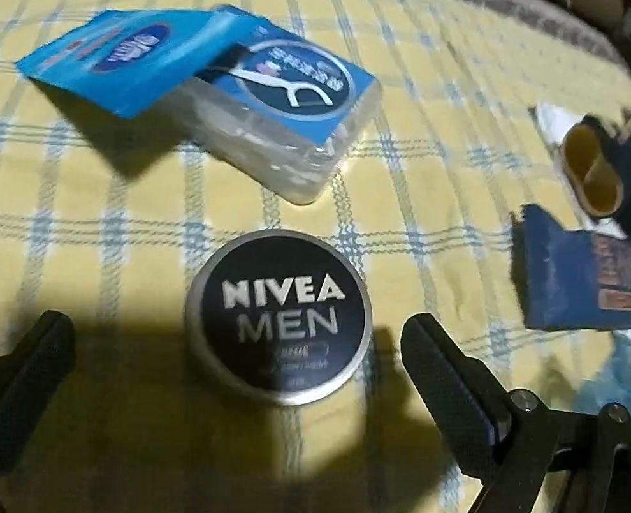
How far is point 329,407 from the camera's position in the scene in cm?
12.2

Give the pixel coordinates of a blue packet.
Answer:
(120, 63)

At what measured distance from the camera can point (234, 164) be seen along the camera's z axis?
147 millimetres

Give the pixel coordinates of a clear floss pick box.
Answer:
(292, 111)

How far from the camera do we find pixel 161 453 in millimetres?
101

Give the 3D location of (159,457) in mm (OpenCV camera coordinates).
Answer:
(-43, 62, 100)

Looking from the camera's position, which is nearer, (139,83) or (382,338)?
(139,83)

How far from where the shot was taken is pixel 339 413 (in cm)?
12.2

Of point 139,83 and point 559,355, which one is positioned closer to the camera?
point 139,83

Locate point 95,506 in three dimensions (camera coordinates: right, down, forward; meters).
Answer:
(-0.059, 0.078, 0.088)

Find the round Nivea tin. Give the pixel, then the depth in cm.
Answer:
[279, 316], 11.5 cm

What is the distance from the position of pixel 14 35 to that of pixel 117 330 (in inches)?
7.08

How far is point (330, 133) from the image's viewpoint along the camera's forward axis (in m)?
0.13

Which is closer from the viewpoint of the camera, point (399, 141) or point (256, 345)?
point (256, 345)

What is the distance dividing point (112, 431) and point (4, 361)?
4.2cm

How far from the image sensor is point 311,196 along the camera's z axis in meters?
0.15

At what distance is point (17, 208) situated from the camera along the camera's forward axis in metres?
0.11

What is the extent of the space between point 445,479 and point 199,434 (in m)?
0.09

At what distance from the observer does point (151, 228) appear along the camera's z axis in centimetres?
12.8

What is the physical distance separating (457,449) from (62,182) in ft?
0.51
